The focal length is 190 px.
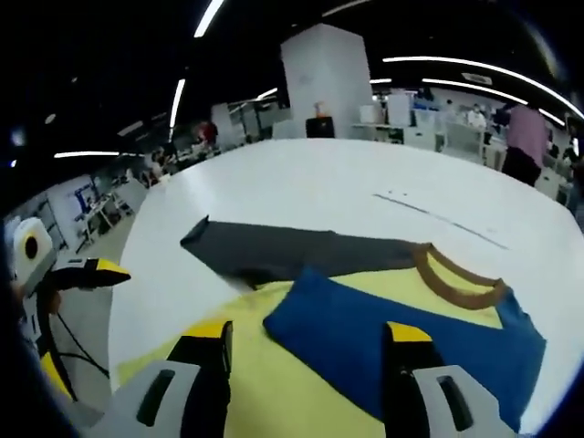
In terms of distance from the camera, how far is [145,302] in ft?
0.702

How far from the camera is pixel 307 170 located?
593 millimetres

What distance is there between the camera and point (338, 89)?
2.182 m

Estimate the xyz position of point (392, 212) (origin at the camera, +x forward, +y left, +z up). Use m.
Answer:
(0.317, -0.160, 0.039)

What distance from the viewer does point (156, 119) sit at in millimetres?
3153

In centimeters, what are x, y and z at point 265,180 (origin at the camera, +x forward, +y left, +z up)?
(57.3, 11.3, 16.7)

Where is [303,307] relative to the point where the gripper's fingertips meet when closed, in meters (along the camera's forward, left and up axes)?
(0.056, 0.011, -0.018)

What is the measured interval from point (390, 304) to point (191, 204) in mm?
589

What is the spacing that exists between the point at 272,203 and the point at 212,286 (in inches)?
9.35

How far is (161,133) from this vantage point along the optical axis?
11.168 ft

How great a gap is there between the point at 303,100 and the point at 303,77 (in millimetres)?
424

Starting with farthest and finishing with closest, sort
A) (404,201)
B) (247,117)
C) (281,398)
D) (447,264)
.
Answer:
(247,117) > (404,201) > (447,264) > (281,398)

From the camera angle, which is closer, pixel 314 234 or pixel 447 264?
pixel 447 264

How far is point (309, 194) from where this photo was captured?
0.424 metres

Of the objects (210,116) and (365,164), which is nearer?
(365,164)

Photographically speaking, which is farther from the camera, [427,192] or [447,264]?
[427,192]

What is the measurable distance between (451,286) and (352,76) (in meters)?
3.305

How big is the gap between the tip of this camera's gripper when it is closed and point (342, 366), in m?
0.056

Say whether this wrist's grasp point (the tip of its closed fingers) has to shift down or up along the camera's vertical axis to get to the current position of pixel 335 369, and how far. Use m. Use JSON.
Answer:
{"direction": "down", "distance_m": 0.054}

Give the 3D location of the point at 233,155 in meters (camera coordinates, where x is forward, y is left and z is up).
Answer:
(1.253, 0.504, 0.570)

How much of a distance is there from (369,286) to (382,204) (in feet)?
0.662

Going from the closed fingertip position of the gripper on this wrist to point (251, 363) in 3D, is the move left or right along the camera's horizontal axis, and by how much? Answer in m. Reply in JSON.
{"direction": "left", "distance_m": 0.058}

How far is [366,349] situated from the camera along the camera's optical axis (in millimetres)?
136

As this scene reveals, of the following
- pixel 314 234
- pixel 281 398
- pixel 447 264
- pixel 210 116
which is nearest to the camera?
pixel 281 398

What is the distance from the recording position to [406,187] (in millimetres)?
391

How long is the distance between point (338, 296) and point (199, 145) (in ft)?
17.226

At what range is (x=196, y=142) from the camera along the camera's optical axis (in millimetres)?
3990
